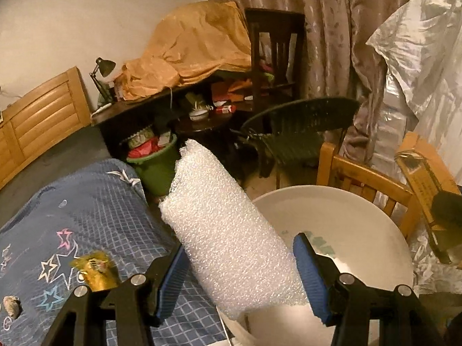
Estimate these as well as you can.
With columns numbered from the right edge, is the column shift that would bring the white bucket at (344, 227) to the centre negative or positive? positive
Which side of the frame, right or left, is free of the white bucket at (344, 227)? left
